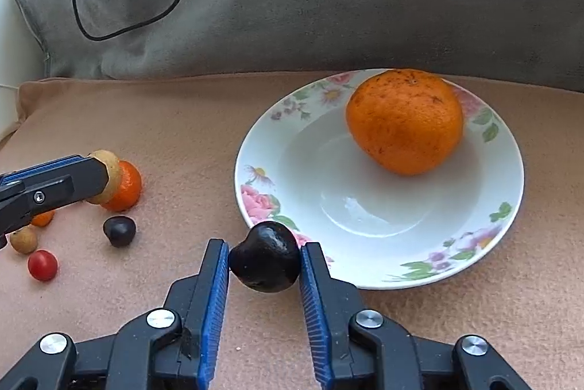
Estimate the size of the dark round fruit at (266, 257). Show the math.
Physical size: about 2.3 cm
Endpoints: (246, 237), (293, 284)
Size in pixels = sqrt((293 - 246)^2 + (284 - 237)^2) = 66 px
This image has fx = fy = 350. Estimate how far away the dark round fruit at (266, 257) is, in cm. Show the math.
Depth = focal length * physical size / size in pixels = 350 * 2.3 / 66 = 12.2 cm
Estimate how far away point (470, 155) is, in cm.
19.8
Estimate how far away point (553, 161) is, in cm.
18.4
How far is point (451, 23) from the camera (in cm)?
21.9
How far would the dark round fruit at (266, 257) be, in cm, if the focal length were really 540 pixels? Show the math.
Depth = focal length * physical size / size in pixels = 540 * 2.3 / 66 = 18.8 cm
